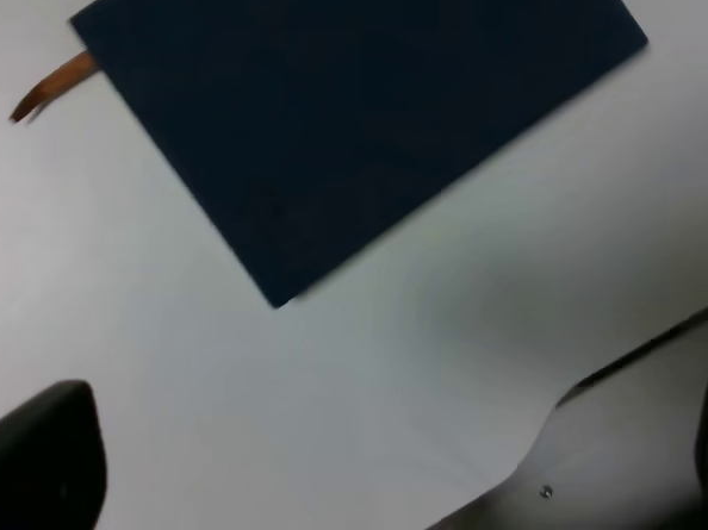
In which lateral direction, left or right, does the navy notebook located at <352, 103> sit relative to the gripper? Left
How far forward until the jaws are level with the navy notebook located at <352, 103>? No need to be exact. 23 centimeters
